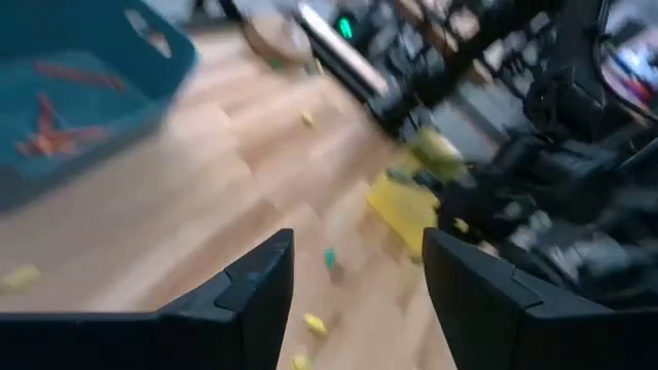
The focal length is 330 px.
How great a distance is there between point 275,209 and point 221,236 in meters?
0.092

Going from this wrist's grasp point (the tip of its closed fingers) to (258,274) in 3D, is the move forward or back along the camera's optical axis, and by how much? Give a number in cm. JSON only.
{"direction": "back", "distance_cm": 3.7}

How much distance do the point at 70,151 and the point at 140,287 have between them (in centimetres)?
14.4

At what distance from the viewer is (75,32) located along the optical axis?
416 mm

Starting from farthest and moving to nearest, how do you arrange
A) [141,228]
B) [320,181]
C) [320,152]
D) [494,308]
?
[320,152], [320,181], [141,228], [494,308]

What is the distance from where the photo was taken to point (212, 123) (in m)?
0.503

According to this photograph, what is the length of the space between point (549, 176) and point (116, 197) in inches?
18.35

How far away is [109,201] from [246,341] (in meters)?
0.376

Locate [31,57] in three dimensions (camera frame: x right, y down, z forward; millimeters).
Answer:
(-358, -156, 394)

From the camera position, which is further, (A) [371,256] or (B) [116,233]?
(A) [371,256]

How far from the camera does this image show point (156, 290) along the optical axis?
1.111 ft

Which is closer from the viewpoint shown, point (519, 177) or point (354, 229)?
point (519, 177)

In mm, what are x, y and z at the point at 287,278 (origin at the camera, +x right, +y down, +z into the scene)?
(-12, 25, 93)

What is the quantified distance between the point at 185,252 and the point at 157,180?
0.328ft

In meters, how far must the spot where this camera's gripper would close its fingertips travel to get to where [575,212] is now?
0.318

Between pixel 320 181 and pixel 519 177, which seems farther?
pixel 320 181

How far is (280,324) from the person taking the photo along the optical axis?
0.087 m

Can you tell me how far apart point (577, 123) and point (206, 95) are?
0.506 meters

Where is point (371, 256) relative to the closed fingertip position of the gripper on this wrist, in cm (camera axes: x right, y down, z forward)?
(5.3, 8.8, 41.4)

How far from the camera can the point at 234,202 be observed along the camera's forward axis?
0.447m

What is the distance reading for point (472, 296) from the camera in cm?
7.6

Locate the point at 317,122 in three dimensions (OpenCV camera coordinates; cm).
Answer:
(-2.7, -12.6, 64.7)

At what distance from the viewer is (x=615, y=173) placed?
0.328 metres

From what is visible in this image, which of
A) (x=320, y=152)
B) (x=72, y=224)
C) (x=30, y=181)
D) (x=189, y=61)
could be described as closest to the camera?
(x=30, y=181)

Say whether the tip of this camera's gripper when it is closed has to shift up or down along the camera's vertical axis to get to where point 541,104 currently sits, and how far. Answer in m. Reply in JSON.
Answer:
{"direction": "up", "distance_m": 0.116}

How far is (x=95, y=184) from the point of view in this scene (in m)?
0.363

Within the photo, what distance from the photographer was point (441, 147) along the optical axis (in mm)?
734
